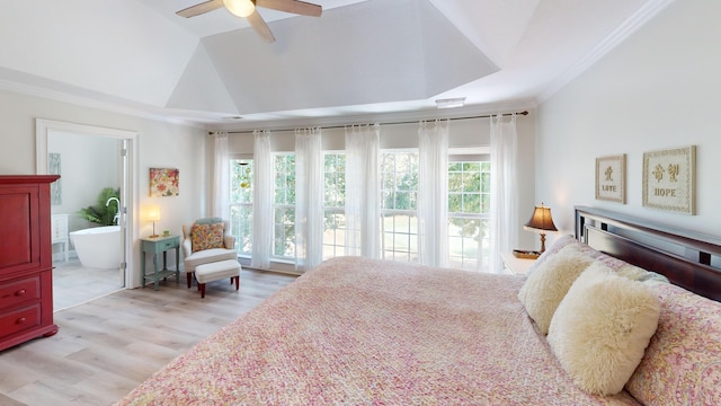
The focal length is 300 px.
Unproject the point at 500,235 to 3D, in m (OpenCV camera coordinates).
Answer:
(1.76, 0.40, 3.71)

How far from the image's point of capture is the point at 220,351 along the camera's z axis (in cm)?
120

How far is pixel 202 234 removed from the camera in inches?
178

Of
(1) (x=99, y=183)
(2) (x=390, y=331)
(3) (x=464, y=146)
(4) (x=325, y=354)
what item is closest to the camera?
(4) (x=325, y=354)

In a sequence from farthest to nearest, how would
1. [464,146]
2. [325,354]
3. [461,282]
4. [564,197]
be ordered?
[464,146] > [564,197] > [461,282] > [325,354]

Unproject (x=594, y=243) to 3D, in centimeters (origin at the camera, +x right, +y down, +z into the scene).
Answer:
(173, 30, 218)

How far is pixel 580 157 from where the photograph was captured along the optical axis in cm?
249

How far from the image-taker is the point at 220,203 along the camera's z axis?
510 centimetres

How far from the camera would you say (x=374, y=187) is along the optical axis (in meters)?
4.24

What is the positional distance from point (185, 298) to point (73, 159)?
414 cm

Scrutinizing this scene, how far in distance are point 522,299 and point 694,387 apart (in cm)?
90

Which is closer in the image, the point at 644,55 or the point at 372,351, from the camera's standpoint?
the point at 372,351

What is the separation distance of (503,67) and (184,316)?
4.08 meters

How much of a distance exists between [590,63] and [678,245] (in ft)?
5.23

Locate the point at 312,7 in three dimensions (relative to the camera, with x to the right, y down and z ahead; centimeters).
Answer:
(-32, -132, 199)

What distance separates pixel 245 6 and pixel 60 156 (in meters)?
5.91

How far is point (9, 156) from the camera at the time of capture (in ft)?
9.68

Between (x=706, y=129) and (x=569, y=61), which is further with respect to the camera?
(x=569, y=61)

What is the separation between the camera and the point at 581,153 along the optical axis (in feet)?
8.11

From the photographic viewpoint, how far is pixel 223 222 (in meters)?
4.77

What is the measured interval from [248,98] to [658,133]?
4000 millimetres

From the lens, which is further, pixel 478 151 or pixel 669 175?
pixel 478 151

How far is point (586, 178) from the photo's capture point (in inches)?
95.0
